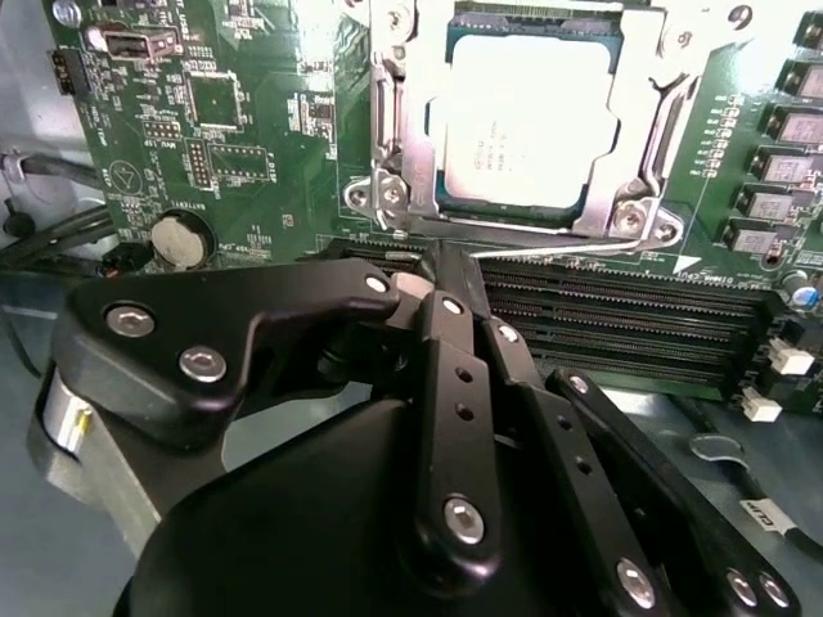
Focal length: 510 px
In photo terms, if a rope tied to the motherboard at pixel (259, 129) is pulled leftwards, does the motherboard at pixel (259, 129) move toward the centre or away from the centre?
away from the centre
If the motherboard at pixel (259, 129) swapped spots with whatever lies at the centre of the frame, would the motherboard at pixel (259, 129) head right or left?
right
